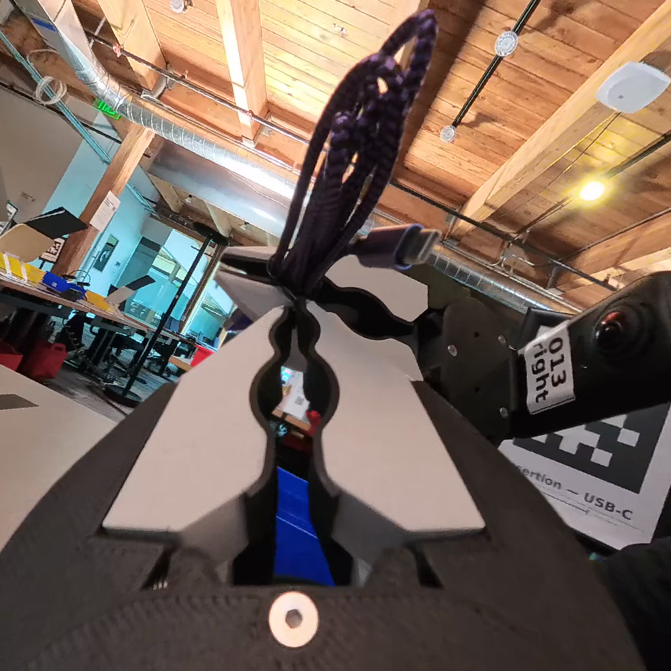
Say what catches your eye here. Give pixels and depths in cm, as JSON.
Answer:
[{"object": "plug", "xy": [411, 245], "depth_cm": 9.4}, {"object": "printed marker sheet", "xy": [598, 462], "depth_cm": 57.1}]

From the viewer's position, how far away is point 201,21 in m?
3.491

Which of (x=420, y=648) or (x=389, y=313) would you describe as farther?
(x=389, y=313)

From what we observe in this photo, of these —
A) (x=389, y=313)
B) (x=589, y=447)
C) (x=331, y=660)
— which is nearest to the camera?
(x=331, y=660)

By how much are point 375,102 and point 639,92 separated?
285.1cm

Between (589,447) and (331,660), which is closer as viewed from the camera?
(331,660)

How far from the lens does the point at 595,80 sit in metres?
2.602

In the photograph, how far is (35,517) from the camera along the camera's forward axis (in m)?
0.059

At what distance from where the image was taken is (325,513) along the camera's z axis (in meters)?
0.073

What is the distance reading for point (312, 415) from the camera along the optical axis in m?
1.959

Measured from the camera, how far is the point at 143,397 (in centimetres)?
419.3

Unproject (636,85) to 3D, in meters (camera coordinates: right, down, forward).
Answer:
(1.471, -1.240, 2.175)

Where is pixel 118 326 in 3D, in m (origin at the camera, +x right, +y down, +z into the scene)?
(-2.144, -0.076, 3.623)

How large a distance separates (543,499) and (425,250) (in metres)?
0.055

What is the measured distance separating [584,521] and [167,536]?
64.4cm

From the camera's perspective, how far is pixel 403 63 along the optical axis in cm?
210.2

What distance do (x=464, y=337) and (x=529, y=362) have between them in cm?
3.8

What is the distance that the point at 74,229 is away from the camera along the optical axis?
2.377 m
